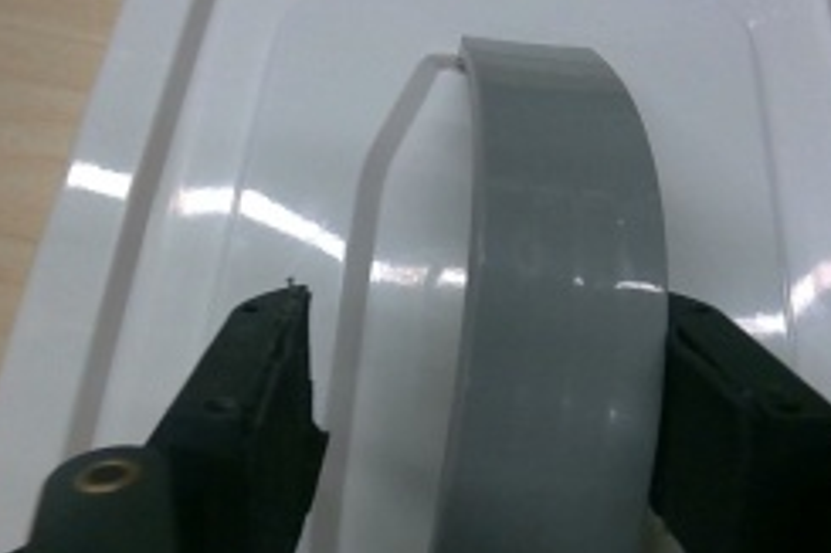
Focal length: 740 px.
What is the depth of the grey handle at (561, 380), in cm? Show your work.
True span ~ 2.1 cm
Endpoints: (459, 371), (658, 390)
Span in pixels = sqrt((658 - 459)**2 + (390 - 371)**2) = 200 px
Depth = focal length * true span / span in pixels = 740 * 2.1 / 200 = 7.8 cm
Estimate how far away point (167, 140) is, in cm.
15.1
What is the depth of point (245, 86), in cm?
15.5
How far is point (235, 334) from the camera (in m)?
0.087
